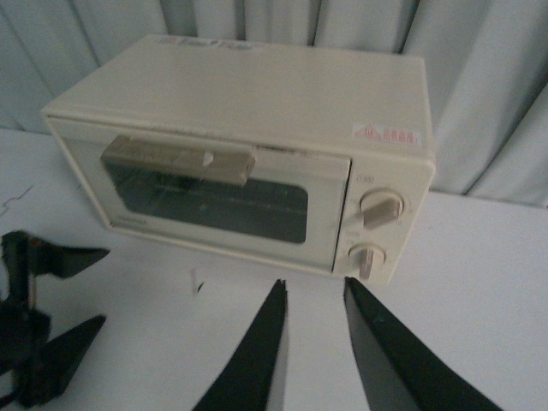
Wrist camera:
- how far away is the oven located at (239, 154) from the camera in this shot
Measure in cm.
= 28.7
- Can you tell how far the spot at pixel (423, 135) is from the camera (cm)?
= 27.7
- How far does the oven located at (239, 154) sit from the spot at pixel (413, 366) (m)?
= 0.242
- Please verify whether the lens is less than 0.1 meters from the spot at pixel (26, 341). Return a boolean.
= false
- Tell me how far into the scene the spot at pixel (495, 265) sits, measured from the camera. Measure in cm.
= 43.2
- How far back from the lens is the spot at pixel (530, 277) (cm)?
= 41.9
